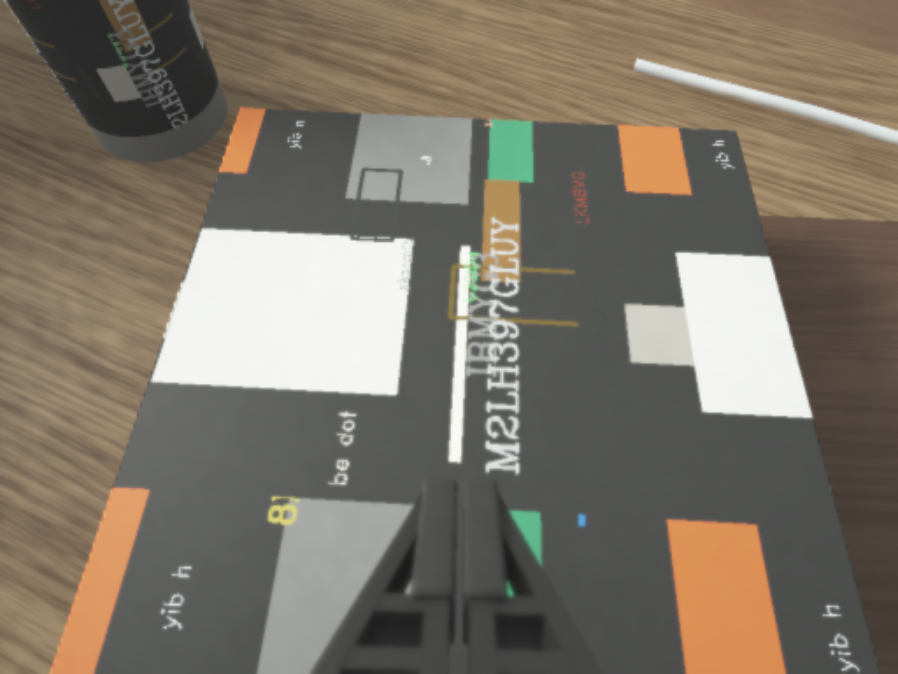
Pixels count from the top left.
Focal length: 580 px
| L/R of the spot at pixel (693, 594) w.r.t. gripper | right |
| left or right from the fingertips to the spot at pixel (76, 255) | left |
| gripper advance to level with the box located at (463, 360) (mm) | 73 |
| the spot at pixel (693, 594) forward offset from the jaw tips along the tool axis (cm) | 3.0 |
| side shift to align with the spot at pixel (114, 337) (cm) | 13.4 to the left |
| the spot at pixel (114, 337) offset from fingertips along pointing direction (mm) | 125 |
